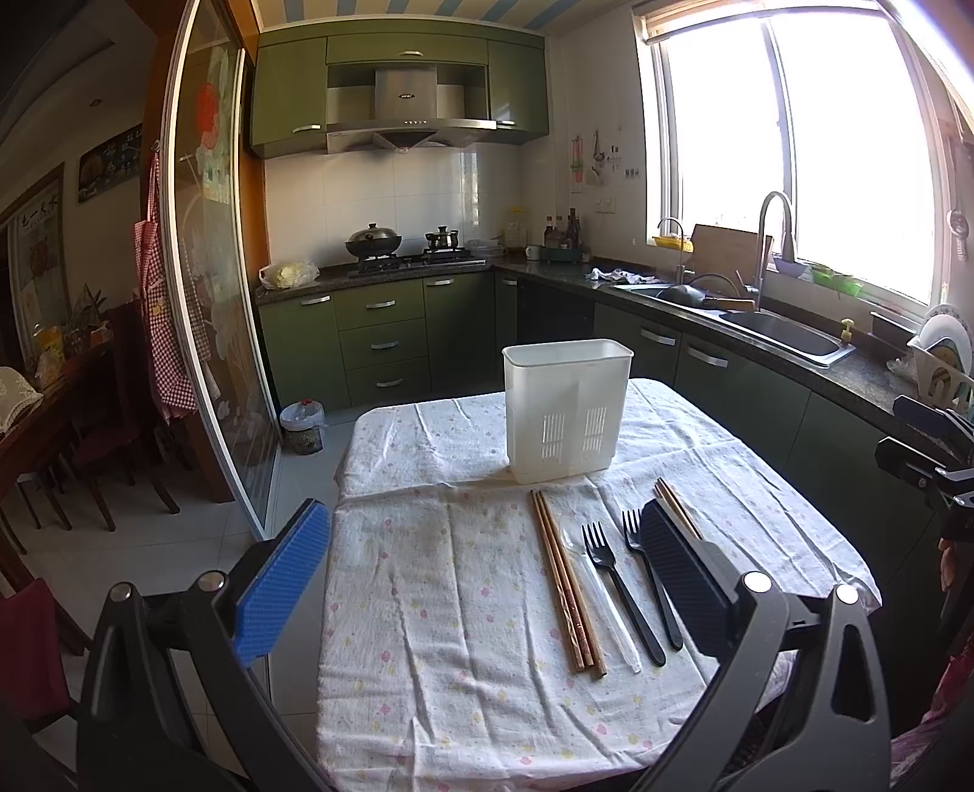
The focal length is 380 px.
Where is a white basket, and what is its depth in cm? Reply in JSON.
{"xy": [566, 388], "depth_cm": 40.0}
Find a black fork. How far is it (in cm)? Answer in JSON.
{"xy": [600, 554], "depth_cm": 34.2}
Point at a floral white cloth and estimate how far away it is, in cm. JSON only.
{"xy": [448, 683], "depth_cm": 22.9}
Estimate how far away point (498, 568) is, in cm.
33.9
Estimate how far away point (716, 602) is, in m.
0.063
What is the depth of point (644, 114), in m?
1.302
